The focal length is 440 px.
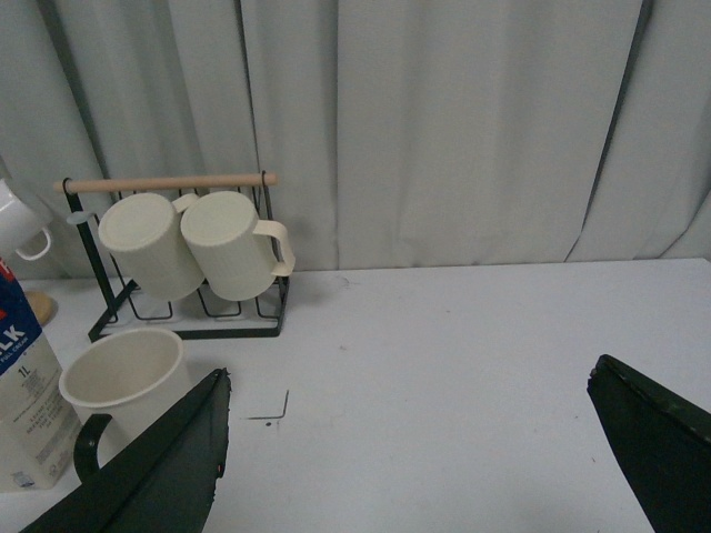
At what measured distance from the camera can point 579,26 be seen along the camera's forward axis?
0.464 meters

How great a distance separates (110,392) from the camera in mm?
384

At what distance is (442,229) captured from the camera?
24.08 inches

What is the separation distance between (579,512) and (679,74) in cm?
47.3

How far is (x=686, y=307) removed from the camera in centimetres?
56.3

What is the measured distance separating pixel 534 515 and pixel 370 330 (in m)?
0.259

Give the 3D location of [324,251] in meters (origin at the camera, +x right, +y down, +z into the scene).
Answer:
(-0.044, -0.029, 0.627)

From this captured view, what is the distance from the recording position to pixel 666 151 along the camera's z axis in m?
0.545

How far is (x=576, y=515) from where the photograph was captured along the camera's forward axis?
334 millimetres

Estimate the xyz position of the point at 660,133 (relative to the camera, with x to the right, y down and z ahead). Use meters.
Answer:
(0.369, -0.167, 0.530)

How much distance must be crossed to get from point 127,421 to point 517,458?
319mm

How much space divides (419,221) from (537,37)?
0.822 ft

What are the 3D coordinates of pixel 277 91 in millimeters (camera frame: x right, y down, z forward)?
(-87, -198, 484)

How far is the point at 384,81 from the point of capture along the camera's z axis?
48.6cm

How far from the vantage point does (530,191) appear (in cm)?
57.8

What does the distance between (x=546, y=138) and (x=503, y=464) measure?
378mm

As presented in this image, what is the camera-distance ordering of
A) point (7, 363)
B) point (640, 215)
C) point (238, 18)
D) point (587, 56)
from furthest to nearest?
point (640, 215)
point (587, 56)
point (238, 18)
point (7, 363)

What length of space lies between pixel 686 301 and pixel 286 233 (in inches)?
20.60

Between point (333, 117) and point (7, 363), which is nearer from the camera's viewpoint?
point (7, 363)

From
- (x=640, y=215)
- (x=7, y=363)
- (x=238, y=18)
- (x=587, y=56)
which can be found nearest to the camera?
(x=7, y=363)

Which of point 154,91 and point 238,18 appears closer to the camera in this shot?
point 238,18

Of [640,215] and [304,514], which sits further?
[640,215]

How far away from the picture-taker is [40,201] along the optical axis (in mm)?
533
